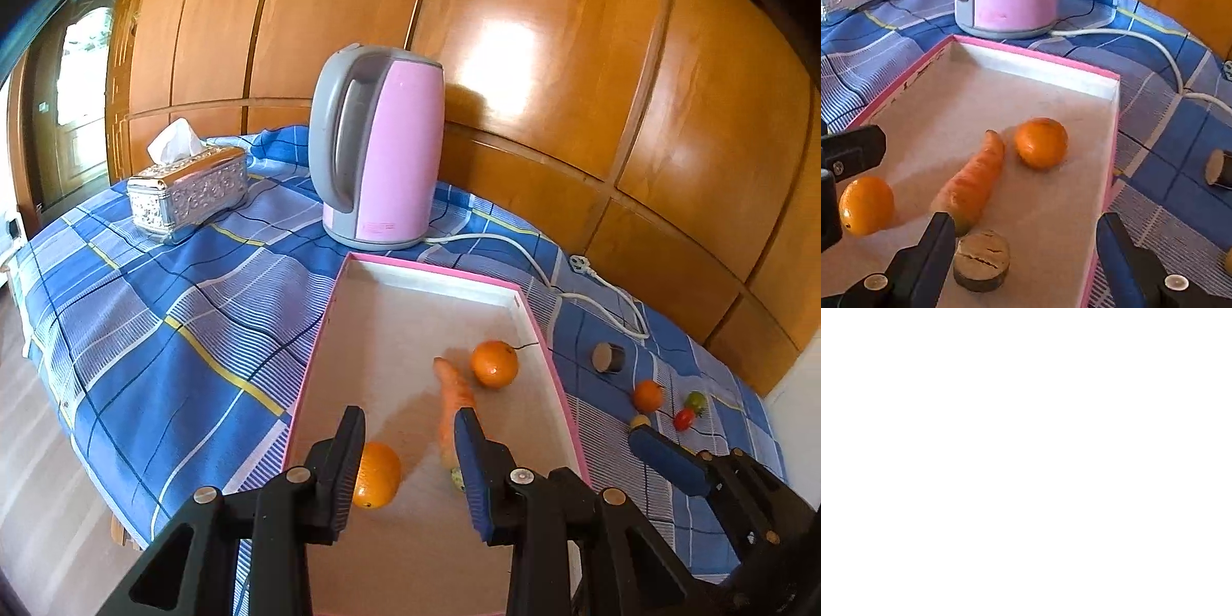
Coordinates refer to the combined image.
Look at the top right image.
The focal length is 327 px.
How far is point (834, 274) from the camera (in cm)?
15.9
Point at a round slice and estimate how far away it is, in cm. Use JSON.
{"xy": [982, 260], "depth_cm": 16.0}
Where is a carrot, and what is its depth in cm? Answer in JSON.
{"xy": [974, 181], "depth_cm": 19.7}
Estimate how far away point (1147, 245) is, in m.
0.206
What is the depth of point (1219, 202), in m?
0.242
